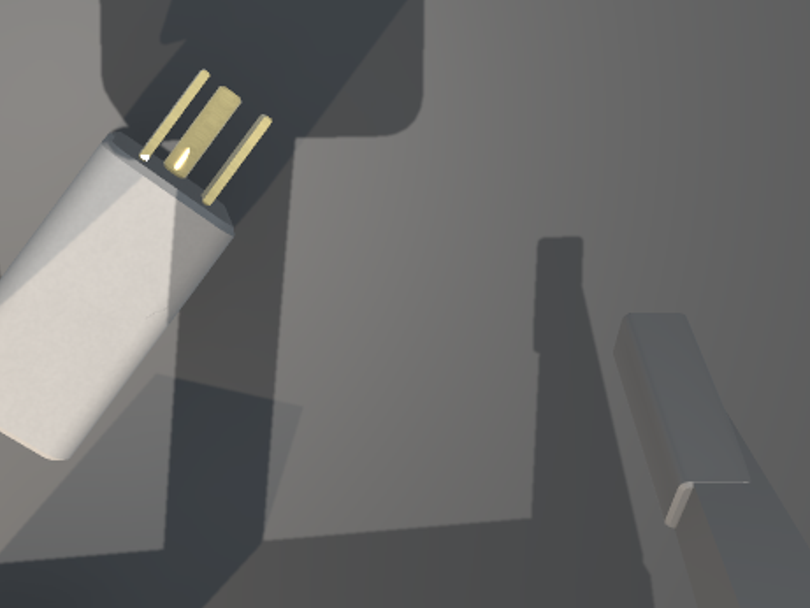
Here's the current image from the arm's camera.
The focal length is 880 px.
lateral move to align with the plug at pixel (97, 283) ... Left 3.0 cm
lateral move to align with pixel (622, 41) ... Right 6.6 cm
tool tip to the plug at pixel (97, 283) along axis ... 0.9 cm
